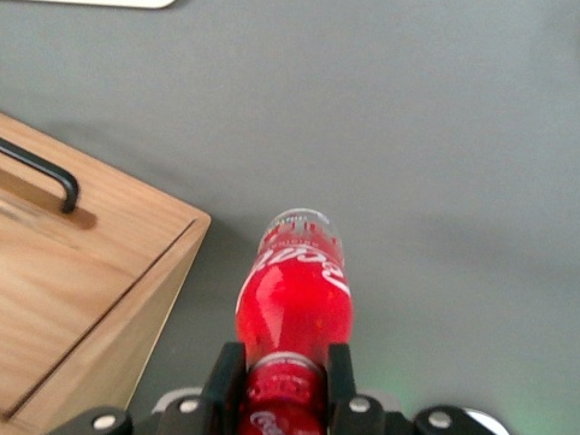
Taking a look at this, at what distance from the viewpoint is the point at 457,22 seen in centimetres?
43.1

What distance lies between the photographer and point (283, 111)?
477 millimetres

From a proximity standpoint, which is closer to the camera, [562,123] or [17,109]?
[562,123]

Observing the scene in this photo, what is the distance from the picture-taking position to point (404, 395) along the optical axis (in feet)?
1.94

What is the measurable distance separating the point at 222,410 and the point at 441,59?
416 mm

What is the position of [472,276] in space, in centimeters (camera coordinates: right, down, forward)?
(21.0, 6.8, 52.5)

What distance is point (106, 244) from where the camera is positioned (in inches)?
15.16

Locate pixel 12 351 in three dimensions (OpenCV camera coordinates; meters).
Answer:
(-0.156, 0.075, 0.266)

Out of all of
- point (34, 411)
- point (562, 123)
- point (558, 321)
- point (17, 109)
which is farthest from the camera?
point (558, 321)

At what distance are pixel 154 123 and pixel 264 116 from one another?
0.384 feet

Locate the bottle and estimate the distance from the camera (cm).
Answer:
(291, 294), 18.5 cm

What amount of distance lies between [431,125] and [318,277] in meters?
0.33

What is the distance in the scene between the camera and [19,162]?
15.10 inches

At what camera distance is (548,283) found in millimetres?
520

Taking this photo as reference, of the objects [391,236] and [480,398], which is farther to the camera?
[480,398]

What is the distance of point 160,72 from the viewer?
47.4cm

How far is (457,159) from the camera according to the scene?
47.8cm

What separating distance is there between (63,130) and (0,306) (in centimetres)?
27.1
